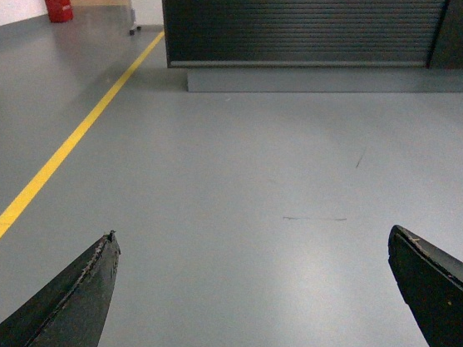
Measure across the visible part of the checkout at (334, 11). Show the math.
Actual span: about 132.8 cm
Endpoints: (163, 11), (442, 11)
Apparent span = 442 - 163 = 279 px
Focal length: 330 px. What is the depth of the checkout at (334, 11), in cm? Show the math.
Depth = focal length * actual span / apparent span = 330 * 132.8 / 279 = 157.1 cm
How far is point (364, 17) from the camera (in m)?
1.59
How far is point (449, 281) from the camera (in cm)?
7.4
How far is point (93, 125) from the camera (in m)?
1.49
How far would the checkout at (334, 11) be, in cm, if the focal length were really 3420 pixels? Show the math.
Depth = focal length * actual span / apparent span = 3420 * 132.8 / 279 = 1627.9 cm
